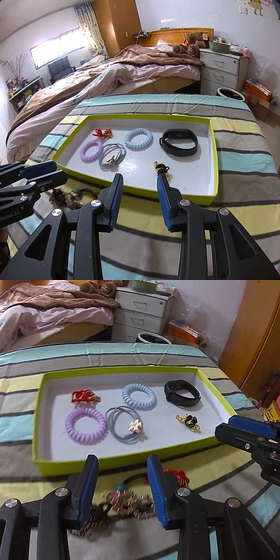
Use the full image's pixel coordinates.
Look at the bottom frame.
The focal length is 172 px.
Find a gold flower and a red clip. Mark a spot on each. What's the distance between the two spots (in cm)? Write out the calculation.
Gold flower: at (135, 426), depth: about 20.8 cm
Red clip: at (84, 396), depth: about 23.0 cm
Offset across the image: about 7.8 cm
Depth offset = 23.0 - 20.8 = 2.2 cm
Straight-line distance = sqrt(offset across the image^2 + depth offset^2) = sqrt(7.8^2 + 2.2^2) = 8.1 cm
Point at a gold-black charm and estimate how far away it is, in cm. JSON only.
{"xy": [190, 421], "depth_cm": 23.0}
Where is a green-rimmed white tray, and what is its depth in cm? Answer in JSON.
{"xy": [131, 461], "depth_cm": 17.8}
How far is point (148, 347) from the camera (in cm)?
40.7
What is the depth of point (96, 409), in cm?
23.8
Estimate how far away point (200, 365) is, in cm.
39.1
